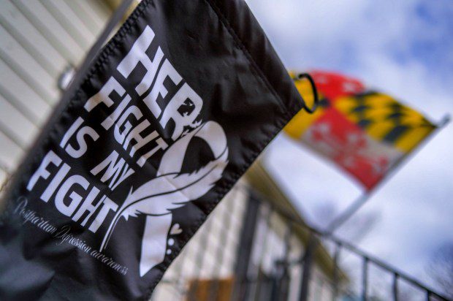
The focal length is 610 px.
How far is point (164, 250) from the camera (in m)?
1.699
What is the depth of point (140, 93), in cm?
157.0
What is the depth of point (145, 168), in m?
1.623
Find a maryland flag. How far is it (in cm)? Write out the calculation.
Location: (356, 126)
Edge pixels: (291, 74), (412, 148)
Size in the image = sqrt((412 - 291)^2 + (148 - 74)^2) = 142 px
Actual size ≈ 95.0 cm
Distance from the camera = focal length * actual size / size in the image = 610 * 95.0 / 142 = 408.1 cm
